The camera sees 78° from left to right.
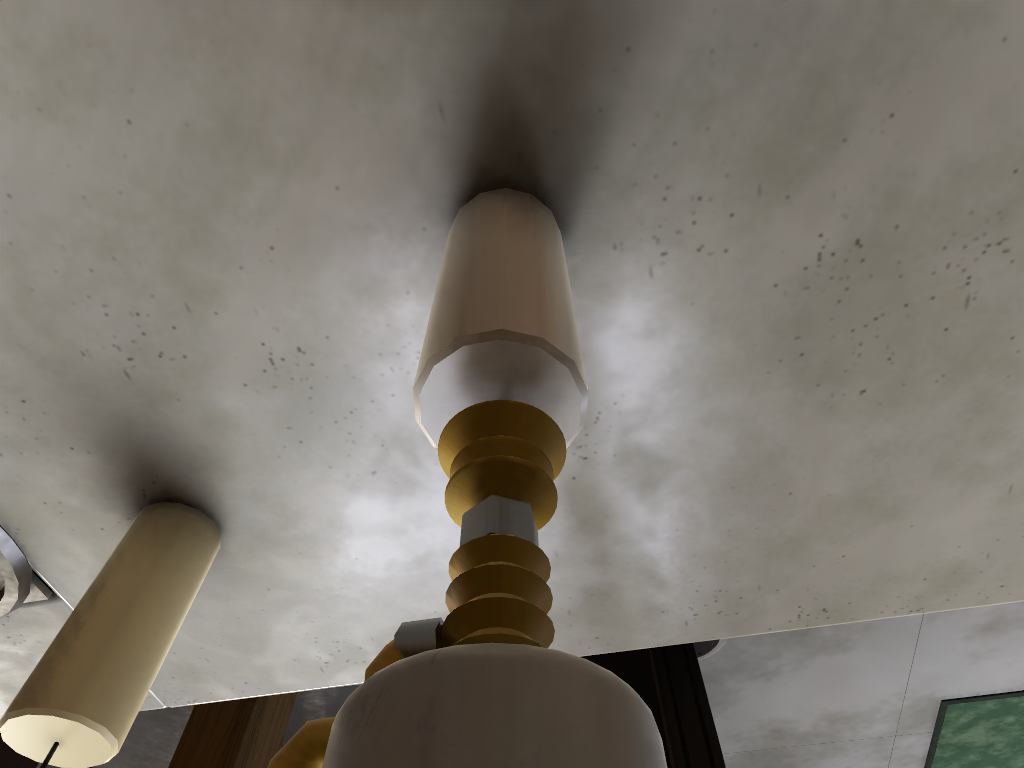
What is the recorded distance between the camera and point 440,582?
312mm

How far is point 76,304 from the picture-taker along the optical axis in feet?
0.75

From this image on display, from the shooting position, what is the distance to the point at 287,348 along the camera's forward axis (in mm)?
238

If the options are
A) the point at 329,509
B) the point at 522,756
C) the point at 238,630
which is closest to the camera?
the point at 522,756

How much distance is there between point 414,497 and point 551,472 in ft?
0.57

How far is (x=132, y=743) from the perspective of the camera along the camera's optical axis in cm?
214.9

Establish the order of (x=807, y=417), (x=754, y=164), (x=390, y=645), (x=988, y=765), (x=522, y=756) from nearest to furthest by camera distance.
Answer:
(x=522, y=756), (x=390, y=645), (x=754, y=164), (x=807, y=417), (x=988, y=765)

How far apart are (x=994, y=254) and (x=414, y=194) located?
196mm

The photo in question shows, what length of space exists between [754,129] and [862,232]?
2.12 inches

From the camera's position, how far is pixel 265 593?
317 millimetres

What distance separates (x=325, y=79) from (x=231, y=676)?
0.32 meters

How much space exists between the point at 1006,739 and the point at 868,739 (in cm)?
44.8

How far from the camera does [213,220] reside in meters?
0.21

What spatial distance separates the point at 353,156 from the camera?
199mm

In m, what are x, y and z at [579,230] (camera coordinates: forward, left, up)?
(0.212, -0.022, 0.051)

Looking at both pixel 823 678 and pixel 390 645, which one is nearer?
pixel 390 645

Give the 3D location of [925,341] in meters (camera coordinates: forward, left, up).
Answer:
(0.236, -0.153, 0.016)

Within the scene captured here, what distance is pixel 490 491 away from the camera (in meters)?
0.11

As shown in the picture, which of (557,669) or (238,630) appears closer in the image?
(557,669)

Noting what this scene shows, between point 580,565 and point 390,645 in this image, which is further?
point 580,565

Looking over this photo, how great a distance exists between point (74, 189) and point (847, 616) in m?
0.38

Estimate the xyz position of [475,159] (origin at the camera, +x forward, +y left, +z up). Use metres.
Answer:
(0.199, 0.011, 0.070)

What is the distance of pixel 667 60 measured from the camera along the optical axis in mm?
184
